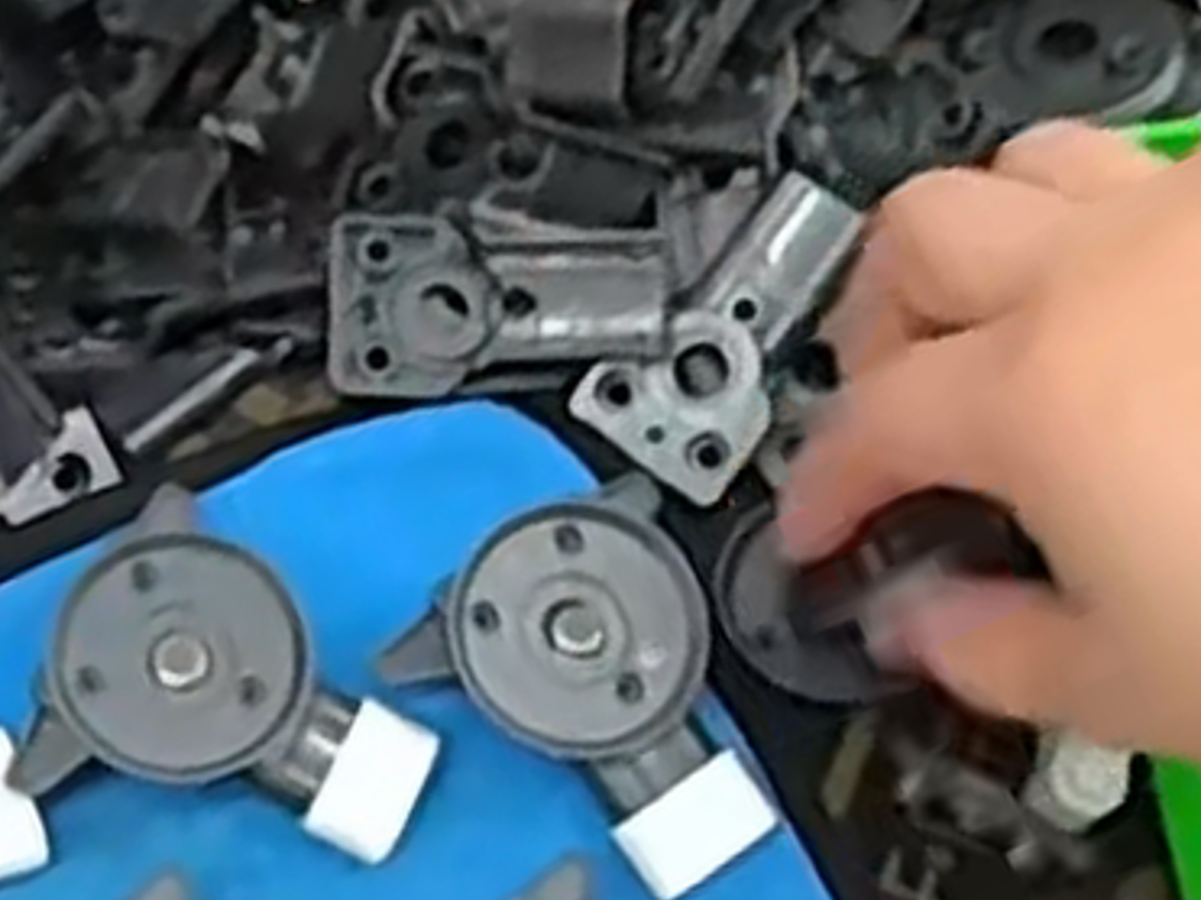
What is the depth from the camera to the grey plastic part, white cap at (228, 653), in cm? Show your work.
Opposite edges: (46, 645), (441, 749)
True size across the view ≈ 6.9 cm
Apparent size = √((441 - 46)² + (749 - 645)²) = 408 px
Focal length ≈ 2290 px
Distance = focal length · true size / apparent size = 2290 · 6.9 / 408 = 38.7 cm
